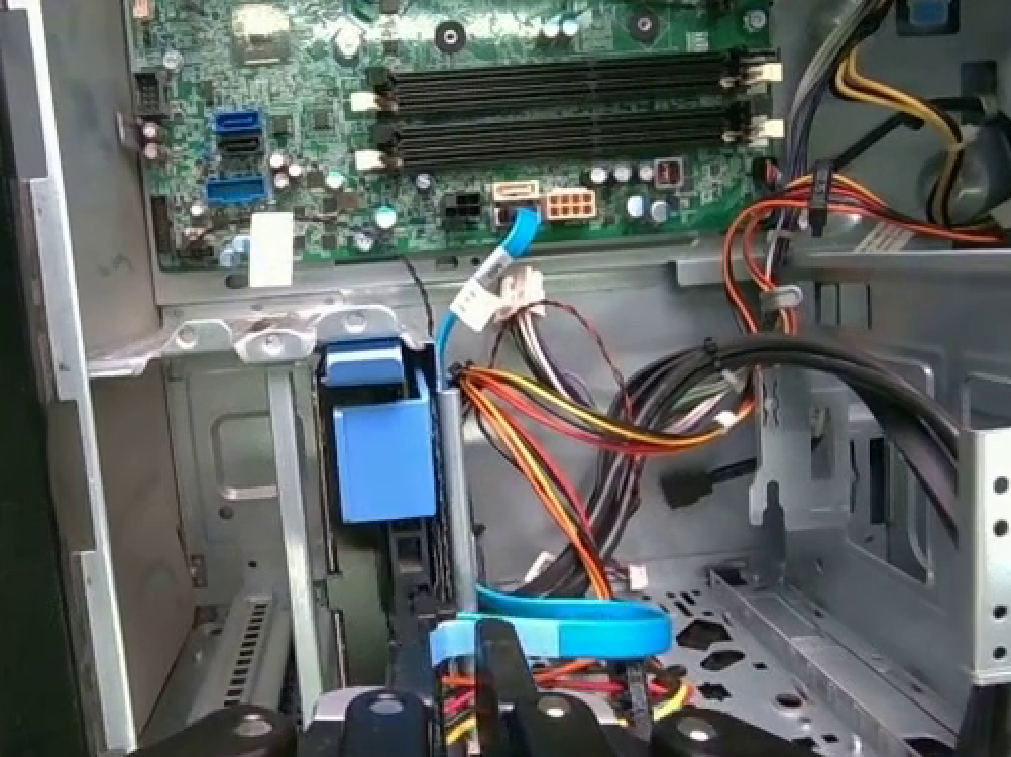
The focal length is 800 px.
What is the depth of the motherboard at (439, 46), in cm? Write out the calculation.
Actual size ≈ 24.6 cm
Opposite edges: (133, 62), (768, 29)
Apparent size = √((768 − 133)² + (62 − 29)²) = 636 px
Distance from the camera = focal length × actual size / apparent size = 800 × 24.6 / 636 = 30.9 cm
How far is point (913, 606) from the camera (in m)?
0.26
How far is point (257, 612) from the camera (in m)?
0.31
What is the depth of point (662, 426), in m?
0.29
